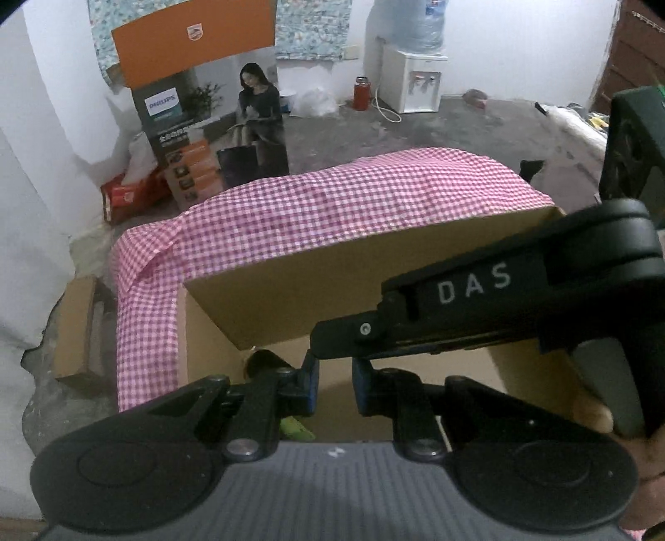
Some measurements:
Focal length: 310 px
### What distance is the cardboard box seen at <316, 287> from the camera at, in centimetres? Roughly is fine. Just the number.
23

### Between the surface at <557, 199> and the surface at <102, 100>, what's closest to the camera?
surface at <557, 199>

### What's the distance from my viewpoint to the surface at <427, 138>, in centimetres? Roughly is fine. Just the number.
136

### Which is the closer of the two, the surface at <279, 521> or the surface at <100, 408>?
surface at <279, 521>

